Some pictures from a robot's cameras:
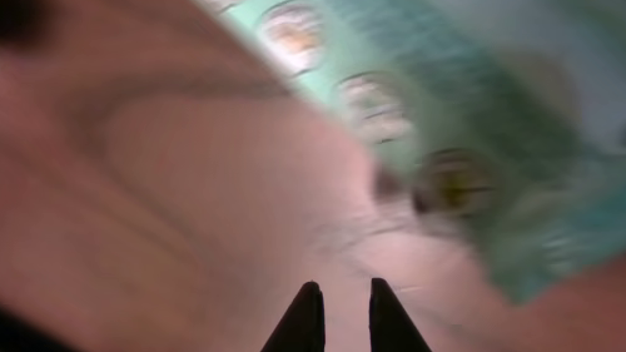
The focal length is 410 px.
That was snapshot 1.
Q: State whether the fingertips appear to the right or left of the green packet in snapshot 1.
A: Left.
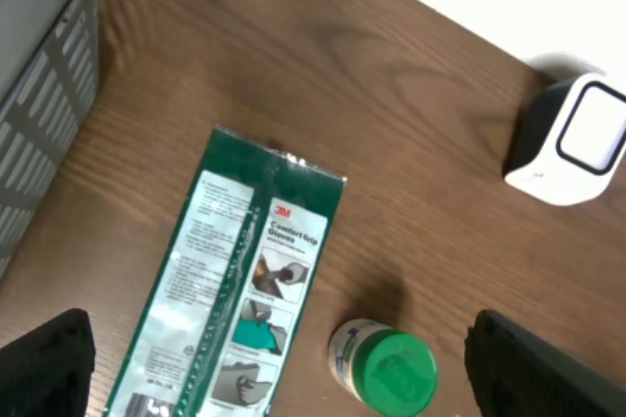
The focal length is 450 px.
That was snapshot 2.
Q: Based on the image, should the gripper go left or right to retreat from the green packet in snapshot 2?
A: Right.
